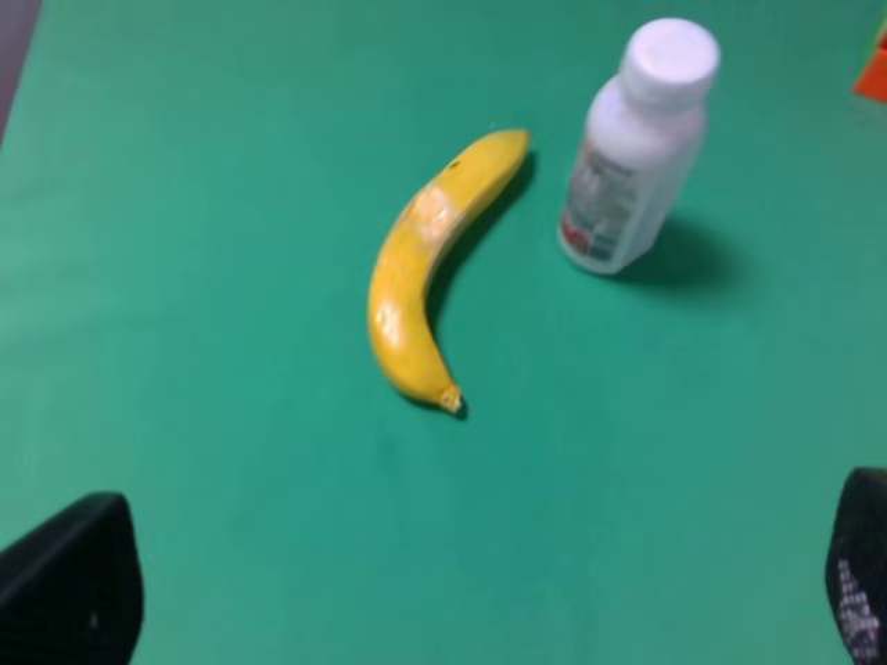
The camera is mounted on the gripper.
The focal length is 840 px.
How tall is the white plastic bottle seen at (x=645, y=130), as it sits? Around 0.148 m
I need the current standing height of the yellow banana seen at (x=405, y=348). Around 0.030 m
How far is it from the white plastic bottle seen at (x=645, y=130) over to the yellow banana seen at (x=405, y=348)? Around 0.157 m
